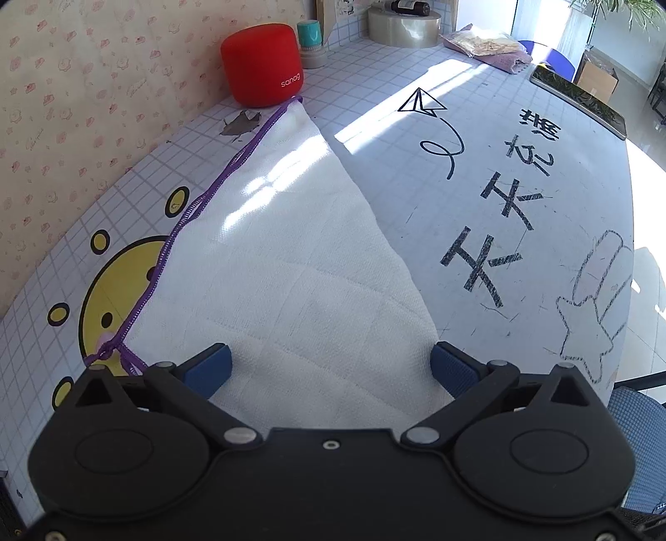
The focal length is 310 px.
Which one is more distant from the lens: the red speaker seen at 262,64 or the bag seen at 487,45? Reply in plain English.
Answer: It would be the bag.
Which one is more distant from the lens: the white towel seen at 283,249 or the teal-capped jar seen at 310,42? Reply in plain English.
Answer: It would be the teal-capped jar.
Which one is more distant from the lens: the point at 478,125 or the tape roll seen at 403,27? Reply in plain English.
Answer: It would be the tape roll seen at 403,27.
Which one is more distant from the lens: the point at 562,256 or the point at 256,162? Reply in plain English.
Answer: It would be the point at 256,162.
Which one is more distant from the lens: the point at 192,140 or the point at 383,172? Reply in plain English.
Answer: It would be the point at 192,140.
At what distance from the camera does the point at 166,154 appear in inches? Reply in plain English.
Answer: Around 10.4 in.
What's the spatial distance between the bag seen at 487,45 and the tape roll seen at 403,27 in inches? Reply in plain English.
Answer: I'd say 4.6 in.
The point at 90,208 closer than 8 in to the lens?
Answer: nope
